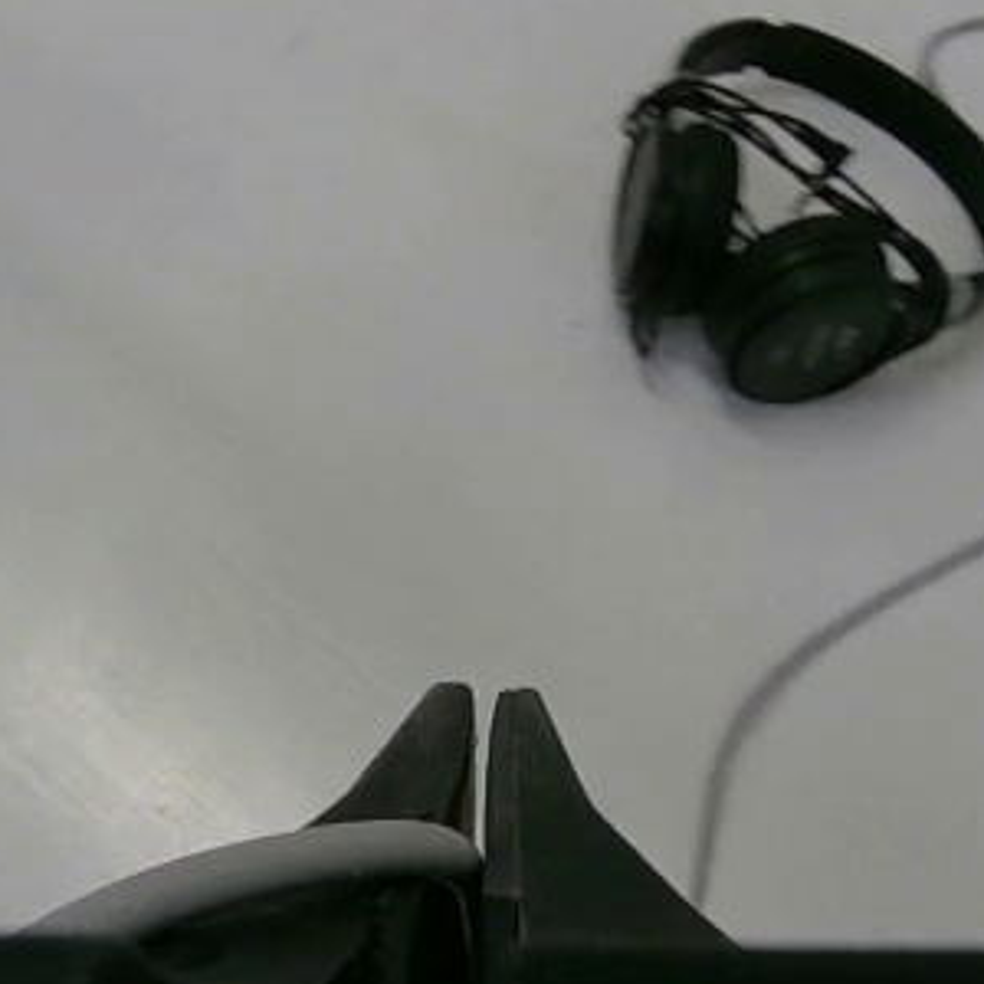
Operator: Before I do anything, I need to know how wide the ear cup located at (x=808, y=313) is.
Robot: 0.063 meters
